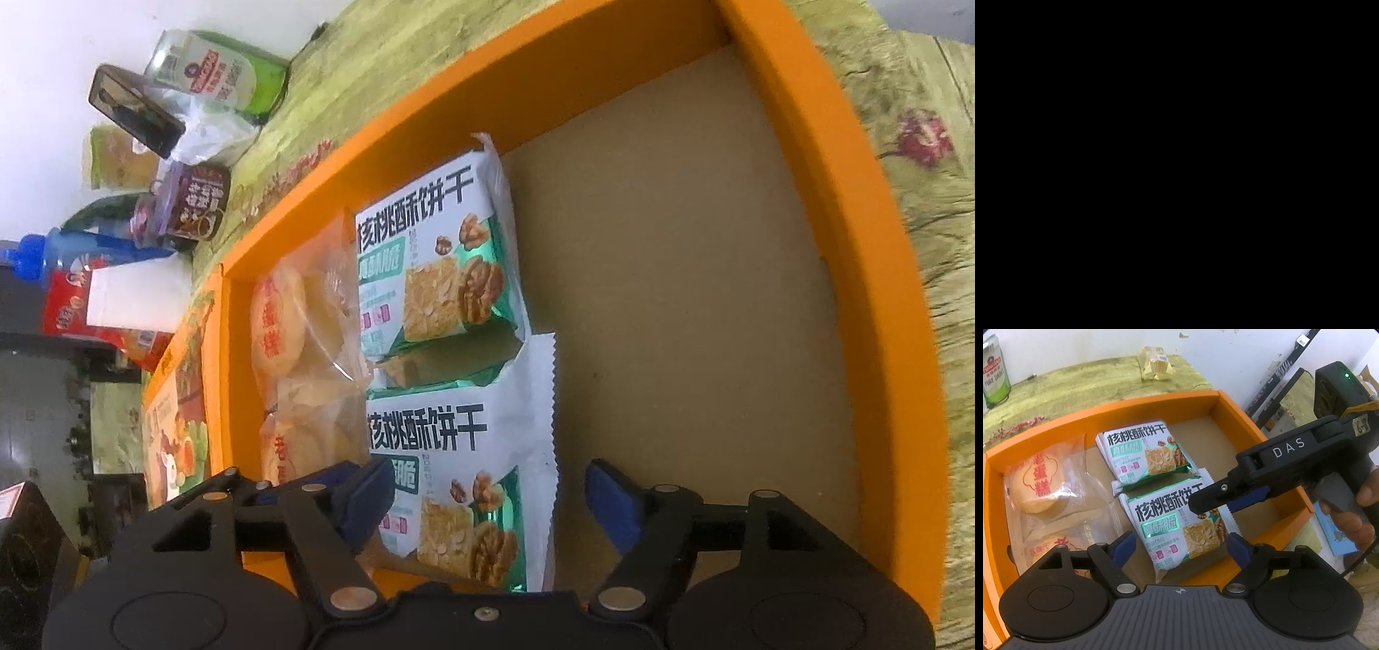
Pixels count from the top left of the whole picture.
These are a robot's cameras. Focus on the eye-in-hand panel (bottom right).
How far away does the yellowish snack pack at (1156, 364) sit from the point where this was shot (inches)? The yellowish snack pack at (1156, 364) sits about 11.9 in away.
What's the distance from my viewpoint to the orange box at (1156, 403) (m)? 0.229 m, roughly.
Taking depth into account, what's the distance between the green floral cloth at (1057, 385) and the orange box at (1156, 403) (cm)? Just about 24.4 cm.
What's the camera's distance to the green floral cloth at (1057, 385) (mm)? 271 mm from the camera.
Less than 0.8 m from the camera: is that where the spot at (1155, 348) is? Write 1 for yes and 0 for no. 1
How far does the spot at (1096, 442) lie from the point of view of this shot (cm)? I'd say 21.2 cm.
